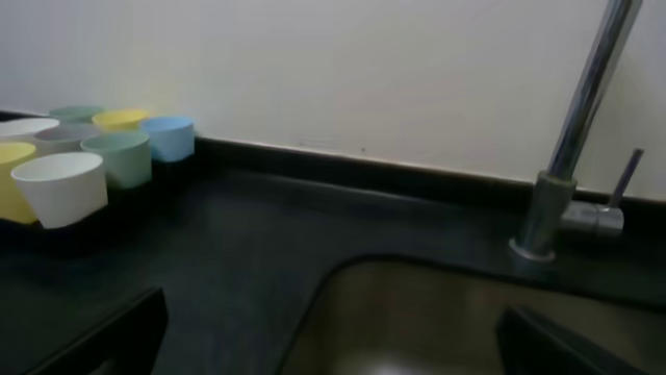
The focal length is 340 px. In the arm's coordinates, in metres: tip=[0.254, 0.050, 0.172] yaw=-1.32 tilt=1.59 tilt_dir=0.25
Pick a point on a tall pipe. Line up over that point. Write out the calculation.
Tall pipe: at (574, 124)
Spot straight below the gripper: below the image
Error right in the image ≈ 0.240 m
Error up in the image ≈ 0.264 m
Image right, in the arm's axes = (cos(yaw), sin(yaw)) = (cos(-1.32), sin(-1.32)) = (0.248, -0.969)
Image up, in the arm's axes = (-sin(yaw), cos(yaw)) = (0.969, 0.248)
Move = error right · image right + error up · image up = 0.240 · (0.248, -0.969) + 0.264 · (0.969, 0.248) = (0.315, -0.167) m
Goal = tip + move = (0.254, 0.050) + (0.315, -0.167) = (0.569, -0.117) m
Distance to move = √(0.315² + (-0.167)²) = 0.357 m
Lined up to begin with (within 0.02 m)? 0.357 ≥ 0.02, so no
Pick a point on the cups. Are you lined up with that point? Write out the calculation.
Cups: at (72, 156)
Spot straight below the gripper: below the image
Error right in the image ≈ -0.296 m
Error up in the image ≈ 0.281 m
Image right, in the arm's axes = (cos(yaw), sin(yaw)) = (cos(-1.32), sin(-1.32)) = (0.248, -0.969)
Image up, in the arm's axes = (-sin(yaw), cos(yaw)) = (0.969, 0.248)
Move = error right · image right + error up · image up = -0.296 · (0.248, -0.969) + 0.281 · (0.969, 0.248) = (0.199, 0.357) m
Goal = tip + move = (0.254, 0.050) + (0.199, 0.357) = (0.453, 0.407) m
Distance to move = √(0.199² + 0.357²) = 0.409 m
Lined up (within 0.02 m)? 0.409 ≥ 0.02, so no
